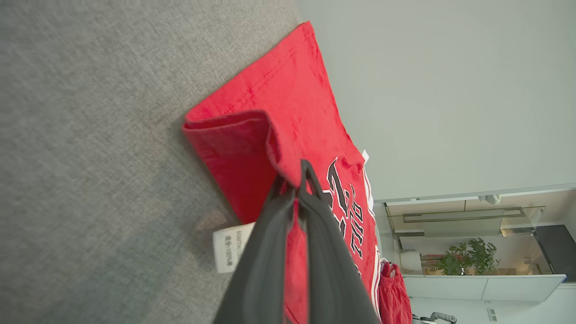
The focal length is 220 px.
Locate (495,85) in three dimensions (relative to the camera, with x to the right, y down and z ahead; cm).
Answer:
(54.5, -18.6, 55.8)

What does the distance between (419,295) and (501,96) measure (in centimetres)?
410.0

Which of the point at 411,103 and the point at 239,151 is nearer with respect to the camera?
the point at 239,151

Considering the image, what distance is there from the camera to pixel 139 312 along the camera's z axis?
0.084m

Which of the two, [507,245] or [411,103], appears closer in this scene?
[411,103]

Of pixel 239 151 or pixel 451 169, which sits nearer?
pixel 239 151

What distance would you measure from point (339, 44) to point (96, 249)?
660 millimetres

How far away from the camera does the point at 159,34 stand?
0.324 feet

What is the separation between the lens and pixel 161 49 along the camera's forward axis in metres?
0.098

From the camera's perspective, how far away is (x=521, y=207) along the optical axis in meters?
3.355

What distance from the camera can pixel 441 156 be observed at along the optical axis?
2.489ft

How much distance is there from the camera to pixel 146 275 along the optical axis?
0.285 feet

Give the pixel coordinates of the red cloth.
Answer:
[251,148]

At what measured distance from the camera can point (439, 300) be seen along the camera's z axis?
3.327 metres

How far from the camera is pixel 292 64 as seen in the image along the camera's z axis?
0.723ft

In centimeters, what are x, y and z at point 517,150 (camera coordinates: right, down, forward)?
(73.0, -1.4, 67.2)

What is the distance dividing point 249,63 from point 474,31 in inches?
24.25

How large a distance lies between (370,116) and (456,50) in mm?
278

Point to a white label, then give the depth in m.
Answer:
[229, 248], 0.105 m
